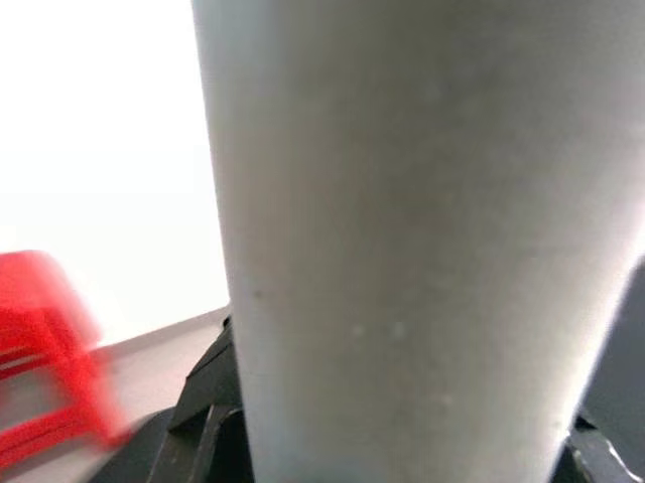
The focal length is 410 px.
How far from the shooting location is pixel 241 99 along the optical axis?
4.3 cm

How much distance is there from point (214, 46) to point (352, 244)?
0.03 metres

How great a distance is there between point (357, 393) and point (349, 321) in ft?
0.04

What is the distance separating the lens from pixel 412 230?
0.04m

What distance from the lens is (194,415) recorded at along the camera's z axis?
6.3 centimetres

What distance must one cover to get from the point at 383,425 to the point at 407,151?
35mm

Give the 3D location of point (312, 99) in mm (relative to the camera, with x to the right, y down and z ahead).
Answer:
(-1, -14, 39)

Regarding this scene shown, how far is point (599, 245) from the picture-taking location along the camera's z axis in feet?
0.14

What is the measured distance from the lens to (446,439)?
5.3 cm

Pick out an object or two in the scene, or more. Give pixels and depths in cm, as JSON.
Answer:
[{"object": "leg", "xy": [402, 221], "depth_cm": 4.1}]

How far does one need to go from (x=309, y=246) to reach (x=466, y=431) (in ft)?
0.11

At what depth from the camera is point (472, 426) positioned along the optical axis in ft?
0.17

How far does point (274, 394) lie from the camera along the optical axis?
0.06 metres

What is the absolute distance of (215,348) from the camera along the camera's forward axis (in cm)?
8.0

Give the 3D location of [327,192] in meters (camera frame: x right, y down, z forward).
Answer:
(0.001, -0.005, 0.042)
